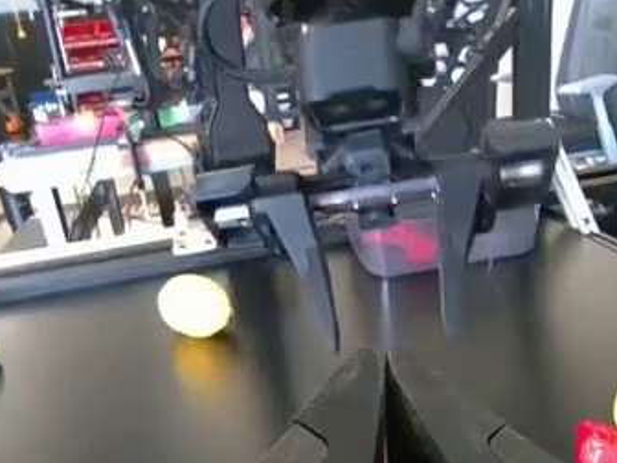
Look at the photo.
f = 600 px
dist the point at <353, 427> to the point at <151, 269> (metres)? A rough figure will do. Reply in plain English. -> Somewhere around 0.63 metres.
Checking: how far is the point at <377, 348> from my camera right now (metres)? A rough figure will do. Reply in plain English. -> 0.46 metres.
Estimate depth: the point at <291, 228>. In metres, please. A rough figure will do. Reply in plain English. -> Its depth is about 0.29 metres.
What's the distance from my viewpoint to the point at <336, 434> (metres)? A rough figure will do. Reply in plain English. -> That's 0.07 metres.
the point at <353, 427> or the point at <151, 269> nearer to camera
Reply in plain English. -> The point at <353, 427> is nearer the lens.
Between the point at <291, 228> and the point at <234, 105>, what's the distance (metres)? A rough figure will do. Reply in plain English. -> I'd say 0.34 metres.
